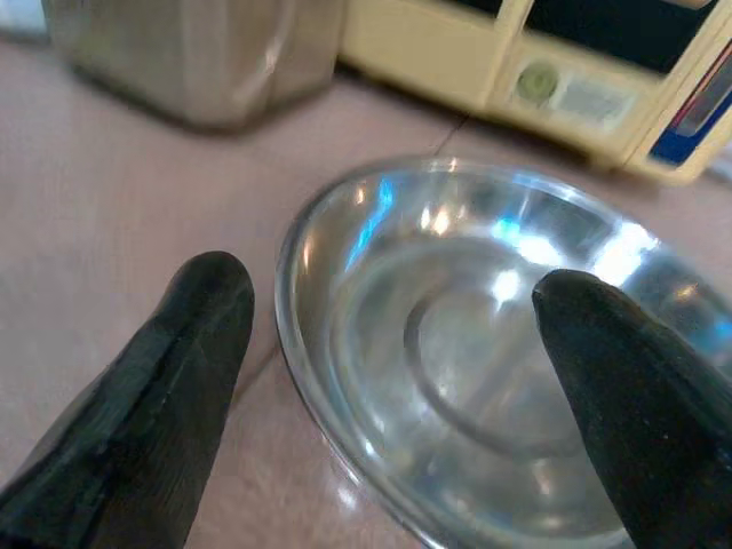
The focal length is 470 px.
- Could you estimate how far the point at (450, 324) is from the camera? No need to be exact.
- 17 cm
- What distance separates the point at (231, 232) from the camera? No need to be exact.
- 19 cm
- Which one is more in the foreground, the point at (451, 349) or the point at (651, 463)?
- the point at (651, 463)
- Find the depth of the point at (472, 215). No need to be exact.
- 20 cm
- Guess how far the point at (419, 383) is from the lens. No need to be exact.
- 15 cm
